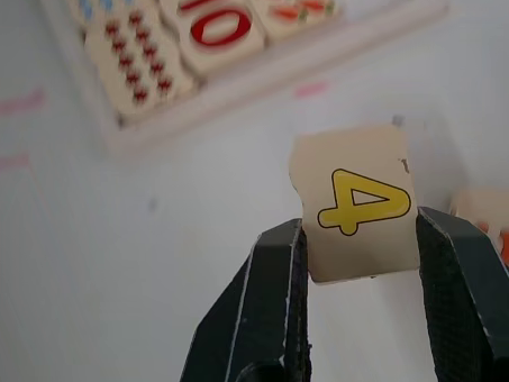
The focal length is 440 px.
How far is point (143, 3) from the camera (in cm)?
15.1
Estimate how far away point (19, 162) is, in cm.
14.4
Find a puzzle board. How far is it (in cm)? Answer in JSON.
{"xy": [179, 26], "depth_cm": 15.0}
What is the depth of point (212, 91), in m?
0.147
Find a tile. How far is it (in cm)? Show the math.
Pixel: (132, 51)
Opposite edges: (102, 80), (175, 44)
Size in pixels = sqrt((175 - 102)**2 + (80 - 44)**2) = 81 px
Actual size ~ 2.7 cm
Distance = focal length * actual size / size in pixels = 440 * 2.7 / 81 = 14.7 cm
